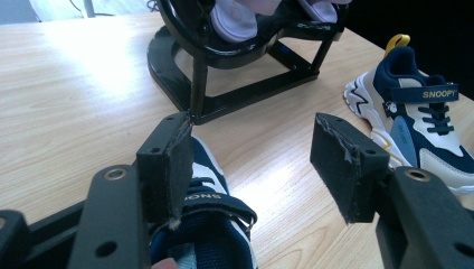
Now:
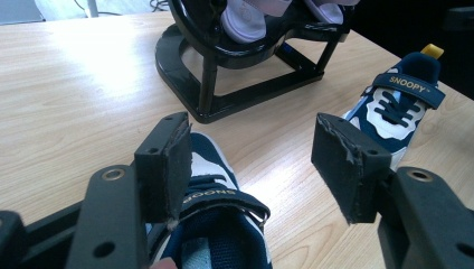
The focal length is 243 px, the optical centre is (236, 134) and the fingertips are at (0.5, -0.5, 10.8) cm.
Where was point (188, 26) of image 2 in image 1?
[176, 25]
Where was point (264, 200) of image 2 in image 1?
[254, 203]
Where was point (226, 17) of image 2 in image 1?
[216, 16]
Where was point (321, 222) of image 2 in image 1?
[314, 224]
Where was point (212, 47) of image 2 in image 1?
[202, 47]
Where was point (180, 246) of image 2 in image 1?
[165, 251]
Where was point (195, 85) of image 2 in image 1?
[187, 86]
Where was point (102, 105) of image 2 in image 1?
[91, 107]
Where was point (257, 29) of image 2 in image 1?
[248, 28]
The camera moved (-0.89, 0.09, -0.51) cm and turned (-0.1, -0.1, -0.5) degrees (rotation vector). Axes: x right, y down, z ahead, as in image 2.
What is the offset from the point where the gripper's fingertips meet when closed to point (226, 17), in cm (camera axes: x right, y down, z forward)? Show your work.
Match in image 1: (216, 16)
Lens distortion: small
Corrected for the turn = (216, 16) rotated by (0.1, 0.1, 0.5) degrees = (217, 15)
Disparity in x = 217 - 226 = -9 px, too small to triangulate
Depth by eye ≈ 25.2 cm
Right of the camera = (x - centre x) * depth / focal length = (226 - 236) * 25.2 / 243 = -1.0 cm
Down from the camera = (y - centre y) * depth / focal length = (17 - 134) * 25.2 / 243 = -12.1 cm
Offset = (right, down, depth) - fingertips = (-1.0, -12.1, 25.2) - (0.5, -0.5, 10.8) = (-1.5, -11.6, 14.4) cm
Is that point where the fingertips would close? no
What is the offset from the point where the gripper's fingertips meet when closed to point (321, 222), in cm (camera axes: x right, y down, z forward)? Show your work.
Match in image 1: (314, 224)
Lens distortion: small
Corrected for the turn = (314, 224) rotated by (0.1, 0.1, 0.5) degrees = (314, 224)
Disparity in x = 314 - 321 = -7 px, too small to triangulate
Depth by eye ≈ 25.5 cm
Right of the camera = (x - centre x) * depth / focal length = (321 - 236) * 25.5 / 243 = 8.9 cm
Down from the camera = (y - centre y) * depth / focal length = (222 - 134) * 25.5 / 243 = 9.2 cm
Offset = (right, down, depth) - fingertips = (8.9, 9.2, 25.5) - (0.5, -0.5, 10.8) = (8.4, 9.7, 14.7) cm
Is that point where the fingertips would close? no
